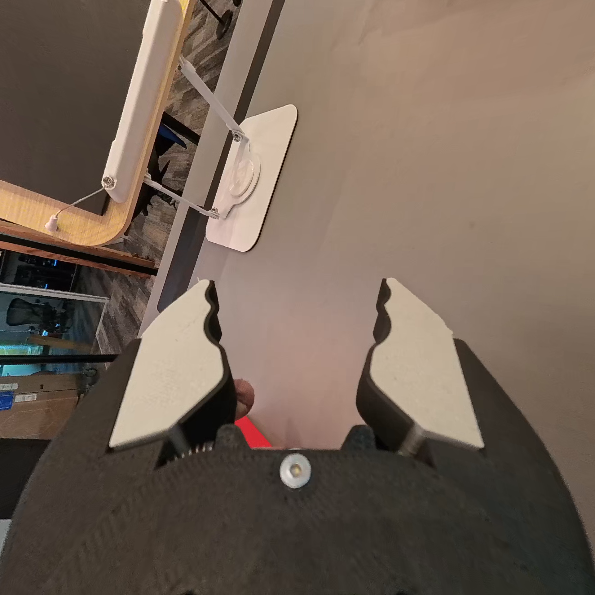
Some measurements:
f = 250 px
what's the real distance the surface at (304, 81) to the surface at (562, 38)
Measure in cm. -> about 28.7 centimeters
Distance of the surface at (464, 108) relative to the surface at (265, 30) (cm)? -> about 45.8 centimeters
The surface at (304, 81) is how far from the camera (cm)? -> about 36.0 centimeters
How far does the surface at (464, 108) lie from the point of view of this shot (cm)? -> about 21.2 centimeters
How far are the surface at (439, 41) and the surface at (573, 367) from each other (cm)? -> about 29.7 centimeters
